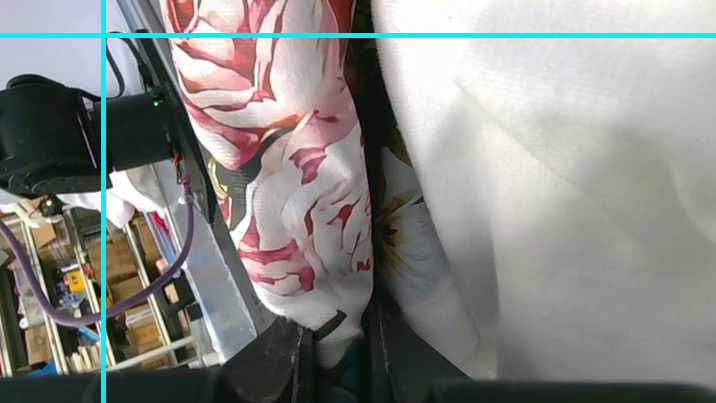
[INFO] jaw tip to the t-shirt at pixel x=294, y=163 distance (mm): 65
